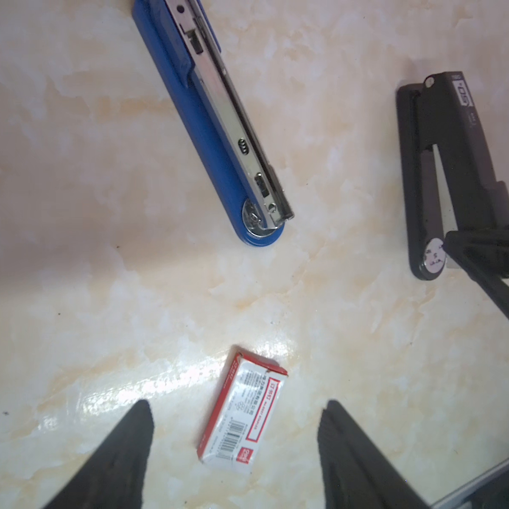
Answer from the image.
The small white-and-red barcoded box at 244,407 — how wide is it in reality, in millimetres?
41 millimetres
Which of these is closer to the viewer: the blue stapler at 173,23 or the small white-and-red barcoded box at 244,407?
the blue stapler
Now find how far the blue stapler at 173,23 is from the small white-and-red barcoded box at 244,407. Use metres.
0.21 metres
